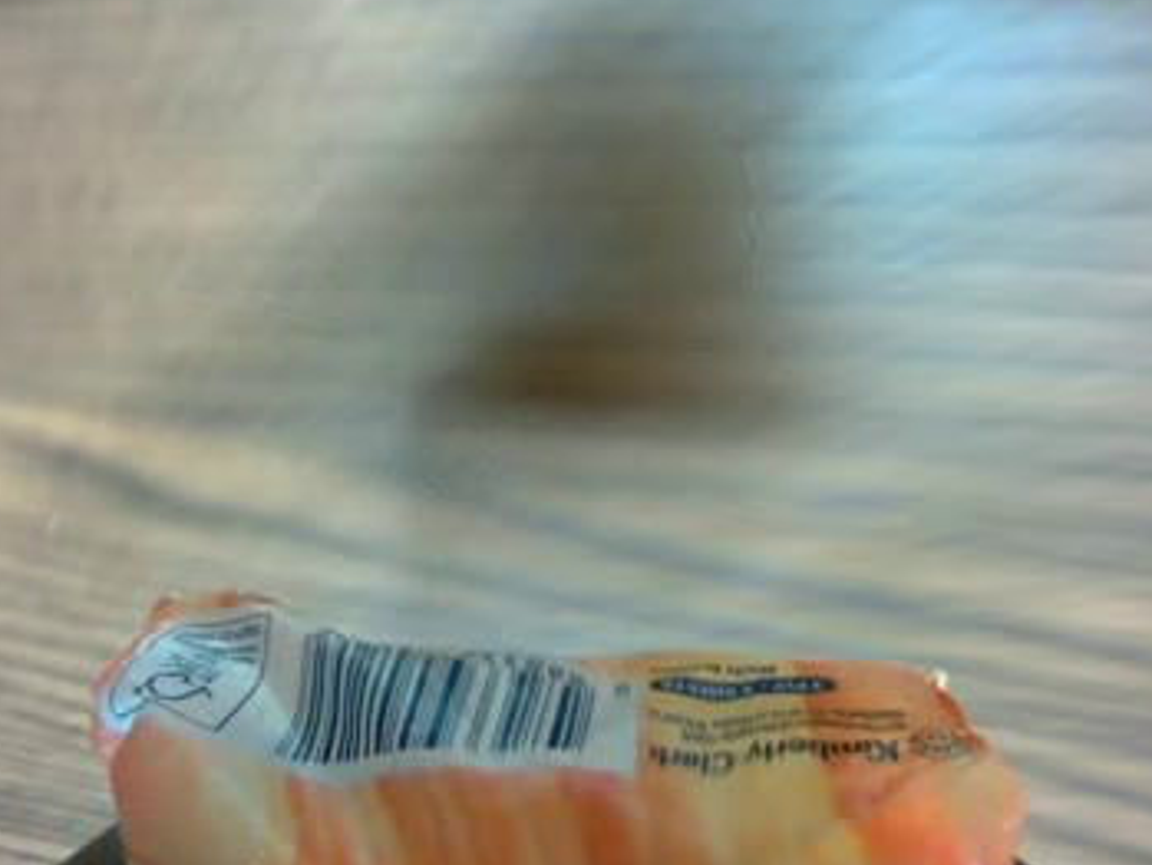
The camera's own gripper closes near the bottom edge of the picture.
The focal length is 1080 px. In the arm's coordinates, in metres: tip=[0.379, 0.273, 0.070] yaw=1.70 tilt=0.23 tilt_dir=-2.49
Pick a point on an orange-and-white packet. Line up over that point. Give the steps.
Orange-and-white packet: at (589, 856)
Where the gripper would land: (603, 570)
Offset right in the image ≈ 0.007 m
Offset up in the image ≈ 0.019 m (measured parallel to the ground, though from here the point appears below the landing spot)
Image right, in the arm's axes = (cos(yaw), sin(yaw)) = (cos(1.70), sin(1.70)) = (-0.129, 0.992)
Image up, in the arm's axes = (-sin(yaw), cos(yaw)) = (-0.992, -0.129)
Move = offset right × image right + offset up × image up = 0.007 × (-0.129, 0.992) + 0.019 × (-0.992, -0.129) = (-0.020, 0.004) m
Goal = tip + move = (0.379, 0.273) + (-0.020, 0.004) = (0.359, 0.277) m
Distance to move = √((-0.020)² + 0.004²) = 0.02040 m
Lined up before the move (within 0.02 m)? 0.02040 ≥ 0.02, so no
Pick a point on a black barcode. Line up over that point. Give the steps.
Black barcode: at (447, 704)
Where the gripper would land: (603, 570)
Offset right in the image ≈ -0.004 m
Offset up in the image ≈ 0.025 m (measured parallel to the ground, though from here the point appears below the landing spot)
Image right, in the arm's axes = (cos(yaw), sin(yaw)) = (cos(1.70), sin(1.70)) = (-0.129, 0.992)
Image up, in the arm's axes = (-sin(yaw), cos(yaw)) = (-0.992, -0.129)
Move = offset right × image right + offset up × image up = -0.004 × (-0.129, 0.992) + 0.025 × (-0.992, -0.129) = (-0.024, -0.007) m
Goal = tip + move = (0.379, 0.273) + (-0.024, -0.007) = (0.355, 0.266) m
Distance to move = √((-0.024)² + (-0.007)²) = 0.025 m
Lined up before the move (within 0.02 m)? 0.025 ≥ 0.02, so no
